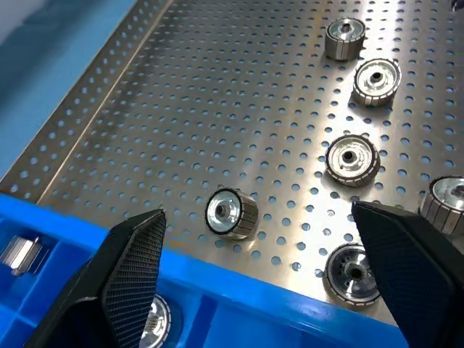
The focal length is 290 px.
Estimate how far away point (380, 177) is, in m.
0.243
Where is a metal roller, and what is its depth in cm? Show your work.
Location: (345, 34)
Endpoints: (345, 17), (345, 60)
Apparent size = 60 − 17 = 43 px
Actual size ≈ 4.3 cm
Depth = focal length × actual size / apparent size = 290 × 4.3 / 43 = 29.0 cm
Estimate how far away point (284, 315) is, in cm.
13.3
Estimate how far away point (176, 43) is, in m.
0.407
